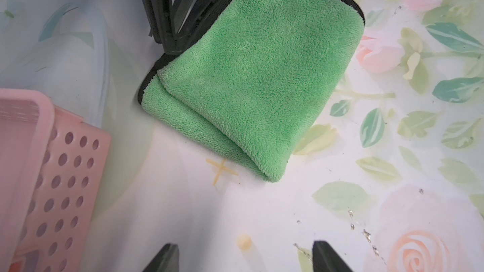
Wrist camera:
In this camera frame, the fingers aim at the dishcloth at (261, 69) once they move up.
The lateral correction needed for the dishcloth at (261, 69) is to the right.
The forward offset of the dishcloth at (261, 69) from the gripper's fingertips along the gripper's pointing direction is 13.7 centimeters.
